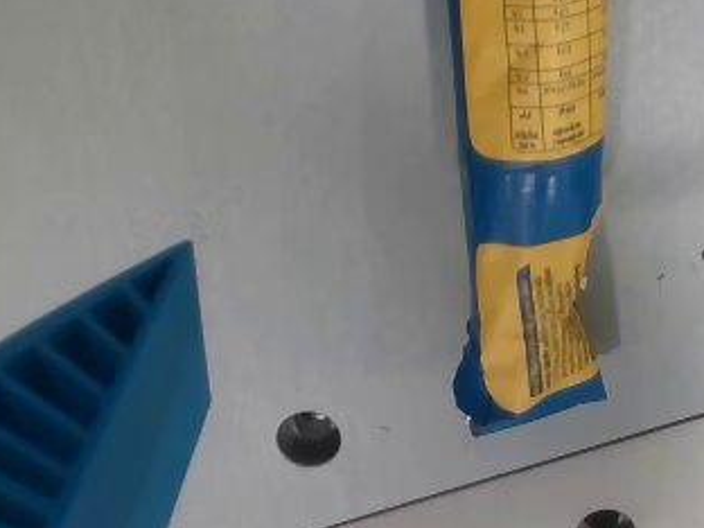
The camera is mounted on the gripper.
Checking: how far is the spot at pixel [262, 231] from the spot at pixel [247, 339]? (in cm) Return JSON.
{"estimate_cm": 3.3}
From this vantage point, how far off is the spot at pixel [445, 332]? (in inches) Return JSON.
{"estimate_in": 14.8}
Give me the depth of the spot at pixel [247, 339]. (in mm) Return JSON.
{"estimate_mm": 379}
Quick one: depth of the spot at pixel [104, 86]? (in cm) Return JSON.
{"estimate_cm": 34.9}
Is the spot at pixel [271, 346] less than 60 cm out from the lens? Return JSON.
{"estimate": true}
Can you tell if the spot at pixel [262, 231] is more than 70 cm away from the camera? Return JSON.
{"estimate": false}
